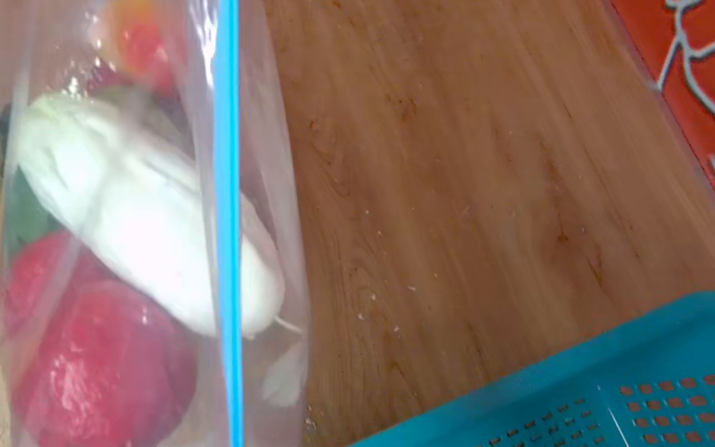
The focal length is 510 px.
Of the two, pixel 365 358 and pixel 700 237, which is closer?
pixel 365 358

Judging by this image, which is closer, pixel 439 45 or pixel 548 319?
pixel 548 319

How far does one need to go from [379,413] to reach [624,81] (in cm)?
38.2

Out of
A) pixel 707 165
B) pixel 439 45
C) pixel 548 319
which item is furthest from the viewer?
pixel 707 165

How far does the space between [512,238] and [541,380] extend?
169mm

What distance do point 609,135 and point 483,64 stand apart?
12.7 centimetres

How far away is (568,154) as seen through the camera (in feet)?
1.66

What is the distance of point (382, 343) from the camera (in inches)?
15.49

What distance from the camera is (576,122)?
1.704ft

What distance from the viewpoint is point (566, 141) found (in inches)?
20.05

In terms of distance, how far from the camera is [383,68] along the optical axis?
1.546ft

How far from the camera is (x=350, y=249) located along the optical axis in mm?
408

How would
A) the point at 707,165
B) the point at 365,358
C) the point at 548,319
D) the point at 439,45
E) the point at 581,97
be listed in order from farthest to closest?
the point at 707,165 → the point at 581,97 → the point at 439,45 → the point at 548,319 → the point at 365,358

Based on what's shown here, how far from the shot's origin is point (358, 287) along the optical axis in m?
0.40

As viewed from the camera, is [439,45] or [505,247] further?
[439,45]

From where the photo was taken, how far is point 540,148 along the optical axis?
19.58 inches

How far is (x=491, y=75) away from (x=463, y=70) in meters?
0.03

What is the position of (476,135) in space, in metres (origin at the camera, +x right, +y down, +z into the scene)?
(0.095, -0.072, 0.481)

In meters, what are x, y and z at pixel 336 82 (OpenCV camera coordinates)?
(-0.023, -0.114, 0.451)

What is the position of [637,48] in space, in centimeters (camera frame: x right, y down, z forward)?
(26.9, -16.6, 59.8)

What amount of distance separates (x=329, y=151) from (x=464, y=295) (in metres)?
0.15

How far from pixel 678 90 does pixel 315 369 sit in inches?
17.42

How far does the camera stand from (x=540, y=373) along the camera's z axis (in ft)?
1.00
